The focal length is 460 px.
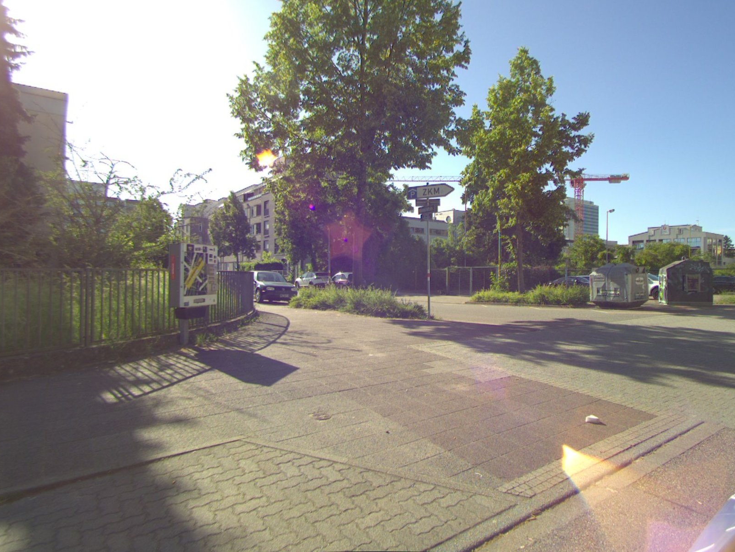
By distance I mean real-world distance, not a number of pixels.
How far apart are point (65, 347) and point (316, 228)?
1290 inches

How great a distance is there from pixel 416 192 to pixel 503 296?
9.59m

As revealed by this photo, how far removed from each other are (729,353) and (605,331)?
2.40 metres

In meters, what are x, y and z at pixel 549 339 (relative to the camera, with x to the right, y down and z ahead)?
(3.50, 1.17, 8.68)

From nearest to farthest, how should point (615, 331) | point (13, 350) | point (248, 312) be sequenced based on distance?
point (13, 350) < point (615, 331) < point (248, 312)

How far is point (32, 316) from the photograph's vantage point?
7006mm

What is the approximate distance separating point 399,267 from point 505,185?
20632mm

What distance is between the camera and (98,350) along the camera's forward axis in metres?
6.49

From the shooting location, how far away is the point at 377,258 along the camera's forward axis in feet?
132

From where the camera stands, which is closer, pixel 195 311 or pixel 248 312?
pixel 195 311

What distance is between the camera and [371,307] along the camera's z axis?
13.2m

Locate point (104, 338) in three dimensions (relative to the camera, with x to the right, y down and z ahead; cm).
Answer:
(-376, 86, 664)

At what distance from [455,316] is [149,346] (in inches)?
339

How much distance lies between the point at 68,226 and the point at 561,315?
499 inches

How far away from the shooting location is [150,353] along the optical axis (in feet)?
23.4

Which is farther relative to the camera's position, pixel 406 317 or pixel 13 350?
pixel 406 317

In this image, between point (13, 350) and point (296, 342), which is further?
point (296, 342)

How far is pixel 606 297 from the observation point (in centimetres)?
1662

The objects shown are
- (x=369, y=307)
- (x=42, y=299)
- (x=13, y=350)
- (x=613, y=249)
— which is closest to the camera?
(x=13, y=350)

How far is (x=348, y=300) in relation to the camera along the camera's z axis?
46.5 feet

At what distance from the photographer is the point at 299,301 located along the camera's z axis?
54.7 ft

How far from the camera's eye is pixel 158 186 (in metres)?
11.8

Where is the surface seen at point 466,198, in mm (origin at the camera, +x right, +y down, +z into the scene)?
(10076, -7504, 45778)
